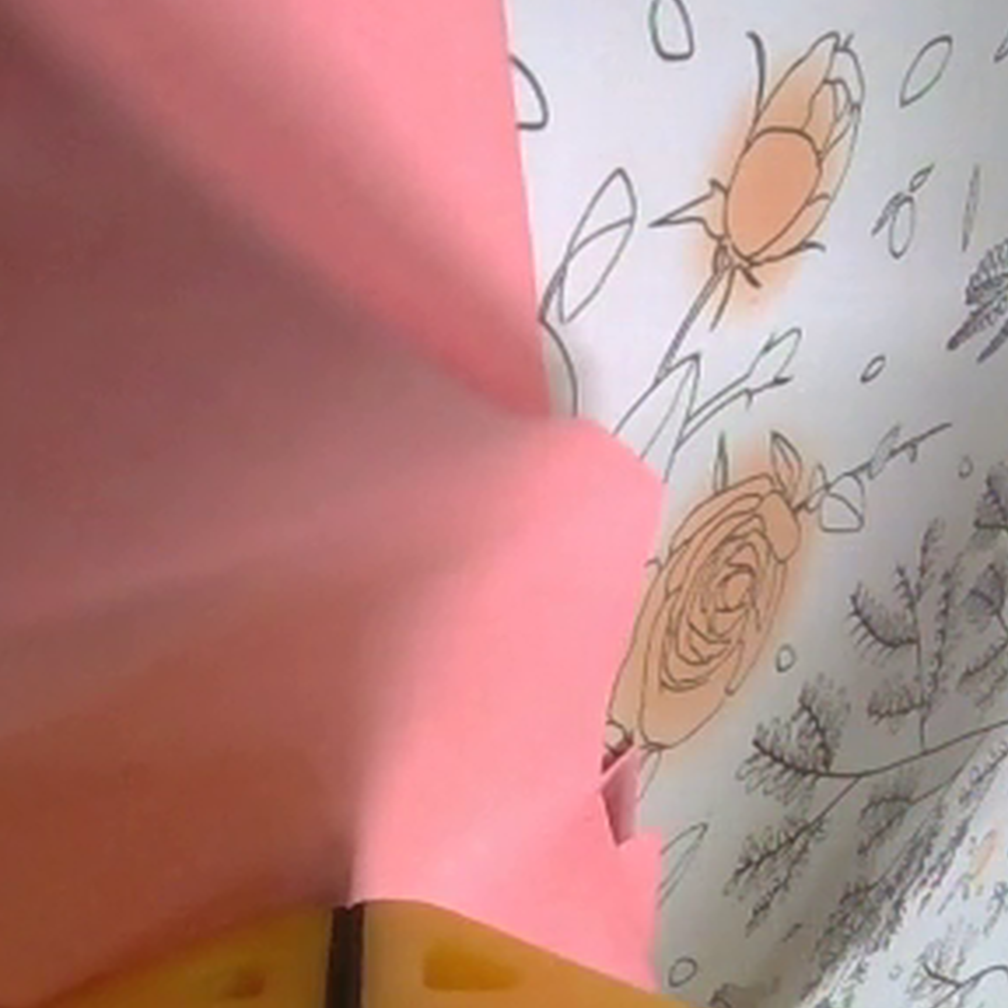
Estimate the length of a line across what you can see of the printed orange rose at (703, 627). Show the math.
Real size ≈ 2.6 cm
Edge pixels: (655, 747), (765, 474)
Size in pixels = sqrt((765 - 655)^2 + (747 - 474)^2) = 294 px
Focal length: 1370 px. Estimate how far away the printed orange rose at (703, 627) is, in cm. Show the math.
Depth = focal length * real size / size in pixels = 1370 * 2.6 / 294 = 12.1 cm
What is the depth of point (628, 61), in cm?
8.5
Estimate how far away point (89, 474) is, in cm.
6.4
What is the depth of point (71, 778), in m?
0.071
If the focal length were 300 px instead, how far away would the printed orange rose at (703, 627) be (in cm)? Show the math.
Depth = focal length * real size / size in pixels = 300 * 2.6 / 294 = 2.7 cm
